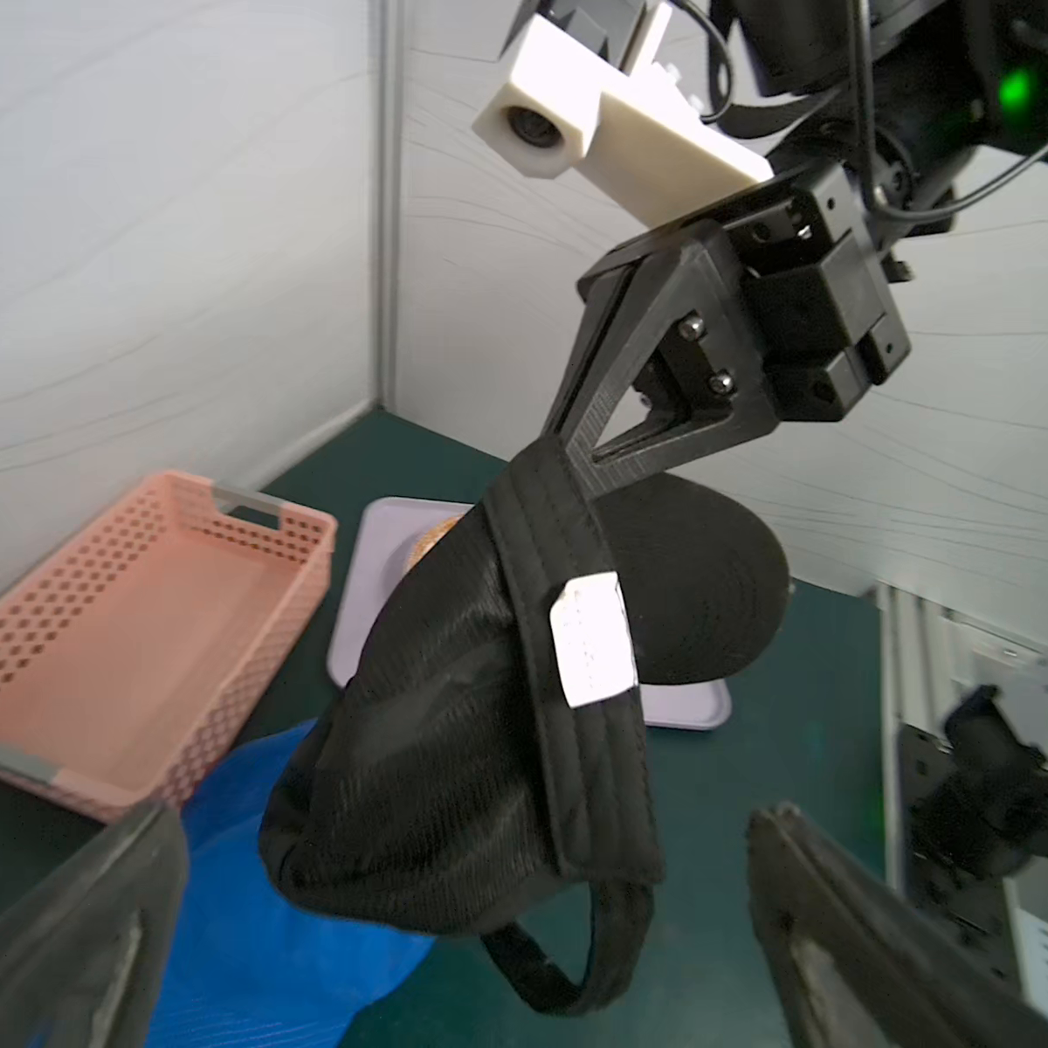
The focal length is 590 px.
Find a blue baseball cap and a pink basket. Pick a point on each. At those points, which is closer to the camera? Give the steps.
Blue baseball cap: at (271, 980), depth ≈ 34.3 cm
Pink basket: at (90, 692), depth ≈ 50.0 cm
Depths: 34.3 < 50.0
Closer: blue baseball cap
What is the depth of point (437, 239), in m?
0.79
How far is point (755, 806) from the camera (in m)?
0.49
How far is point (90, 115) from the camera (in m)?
0.45
